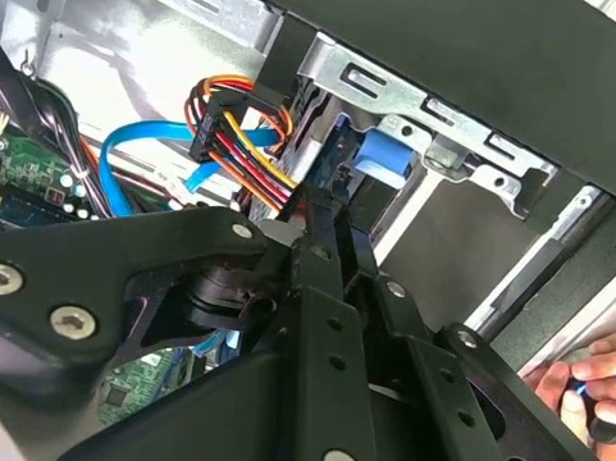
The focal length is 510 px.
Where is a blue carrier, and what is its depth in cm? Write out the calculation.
Pixel: (383, 156)
Edges: (361, 146), (407, 169)
Apparent size = √((407 − 361)² + (169 − 146)²) = 51 px
True size ≈ 1.6 cm
Distance from the camera = focal length × true size / apparent size = 510 × 1.6 / 51 = 16.0 cm
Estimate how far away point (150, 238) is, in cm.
9.4
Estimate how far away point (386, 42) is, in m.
0.129
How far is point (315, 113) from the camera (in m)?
0.197
